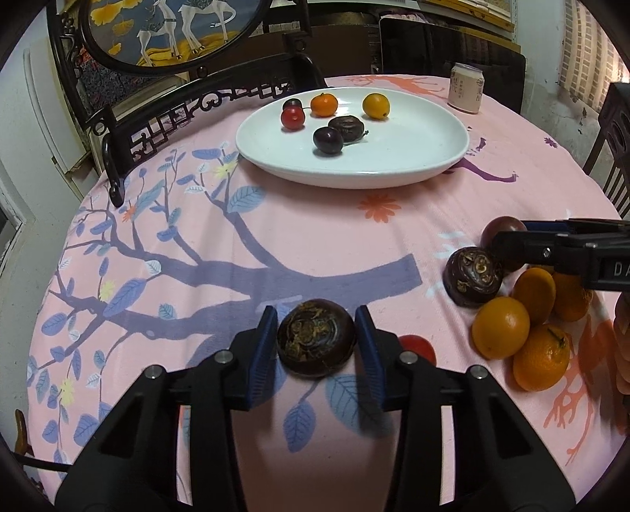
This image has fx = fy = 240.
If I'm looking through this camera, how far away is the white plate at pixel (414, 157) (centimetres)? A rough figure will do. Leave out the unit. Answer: 22
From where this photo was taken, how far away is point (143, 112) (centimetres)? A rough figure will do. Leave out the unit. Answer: 25
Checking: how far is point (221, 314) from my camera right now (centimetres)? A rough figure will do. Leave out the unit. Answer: 14
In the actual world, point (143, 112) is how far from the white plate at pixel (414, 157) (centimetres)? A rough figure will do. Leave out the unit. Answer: 37
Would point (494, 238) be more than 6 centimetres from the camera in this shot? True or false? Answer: true
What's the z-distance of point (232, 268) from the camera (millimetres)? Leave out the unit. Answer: 159
